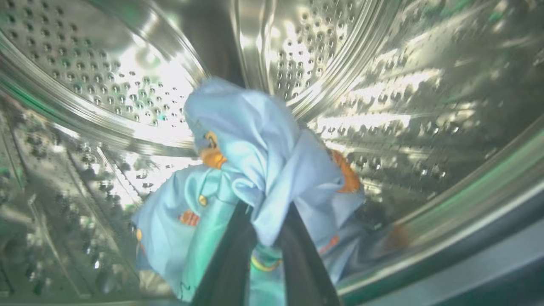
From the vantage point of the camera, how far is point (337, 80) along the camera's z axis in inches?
12.37

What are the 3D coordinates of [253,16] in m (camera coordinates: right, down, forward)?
(-0.021, -0.180, 0.249)

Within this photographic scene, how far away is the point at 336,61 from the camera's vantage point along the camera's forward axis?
30.6 centimetres

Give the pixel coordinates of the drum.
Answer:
(382, 106)

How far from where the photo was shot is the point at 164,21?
0.238 m

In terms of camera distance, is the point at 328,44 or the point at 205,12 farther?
the point at 328,44

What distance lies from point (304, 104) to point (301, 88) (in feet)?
0.083

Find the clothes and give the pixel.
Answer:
(263, 140)

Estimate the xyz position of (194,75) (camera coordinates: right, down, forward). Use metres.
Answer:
(-0.105, -0.122, 0.286)

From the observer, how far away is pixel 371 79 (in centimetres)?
28.4

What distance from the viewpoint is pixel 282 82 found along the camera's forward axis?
0.320 meters

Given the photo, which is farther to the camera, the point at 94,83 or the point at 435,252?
the point at 94,83

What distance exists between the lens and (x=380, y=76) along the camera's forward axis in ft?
0.894

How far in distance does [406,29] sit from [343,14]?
8.3 cm

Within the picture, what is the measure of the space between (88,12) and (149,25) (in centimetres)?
6.6

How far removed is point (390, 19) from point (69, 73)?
41.8 cm

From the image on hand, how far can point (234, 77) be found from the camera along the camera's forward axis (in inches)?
11.42

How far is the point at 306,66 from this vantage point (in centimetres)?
31.4
